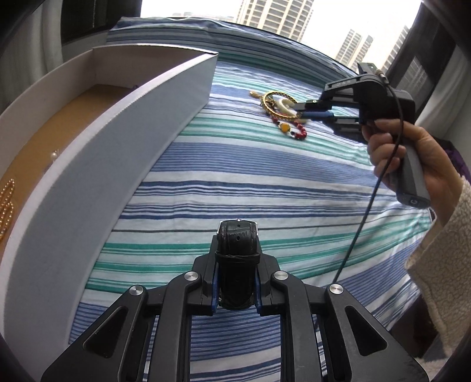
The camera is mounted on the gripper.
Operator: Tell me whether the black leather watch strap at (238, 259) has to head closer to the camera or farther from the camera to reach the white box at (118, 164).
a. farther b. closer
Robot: a. farther
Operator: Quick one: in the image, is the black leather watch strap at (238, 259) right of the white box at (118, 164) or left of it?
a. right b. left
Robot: a. right
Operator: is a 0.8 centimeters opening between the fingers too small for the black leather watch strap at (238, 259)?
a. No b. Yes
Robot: b. Yes
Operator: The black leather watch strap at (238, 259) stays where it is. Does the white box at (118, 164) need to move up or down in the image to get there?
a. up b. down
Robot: b. down
